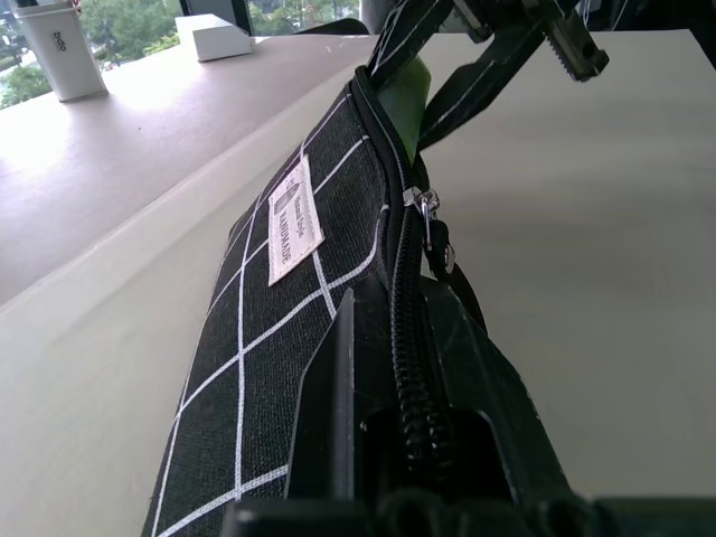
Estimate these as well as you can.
Work out which of the spot at pixel [132, 312] and the spot at pixel [536, 19] is closer to the camera.
=> The spot at pixel [536, 19].
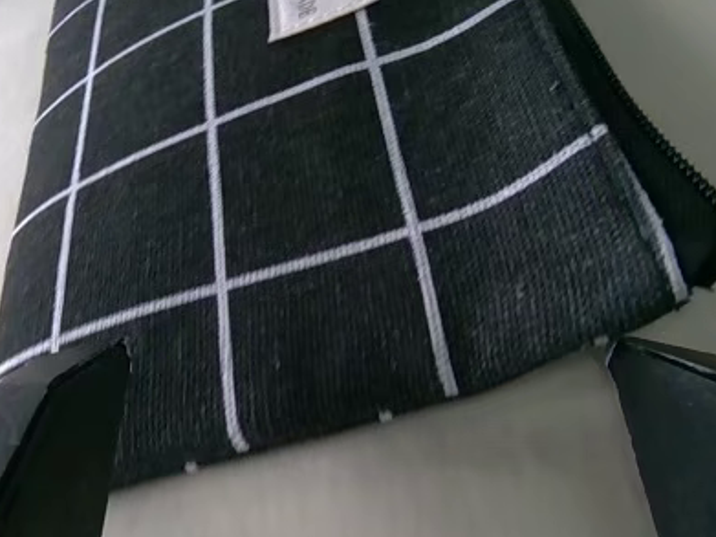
Work out which of the spot at pixel [482, 345] and the spot at pixel [196, 120] is closer to the camera.
=> The spot at pixel [482, 345].
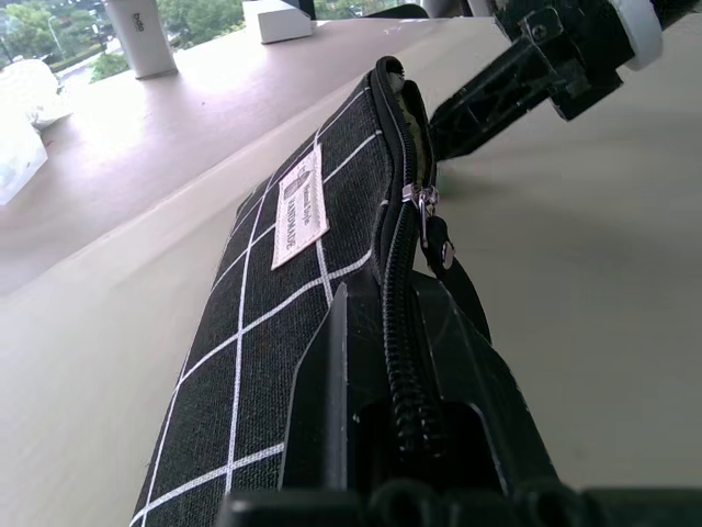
Work out which of the spot at pixel [44, 225] and the spot at pixel [80, 504] is closer to the camera.
=> The spot at pixel [80, 504].
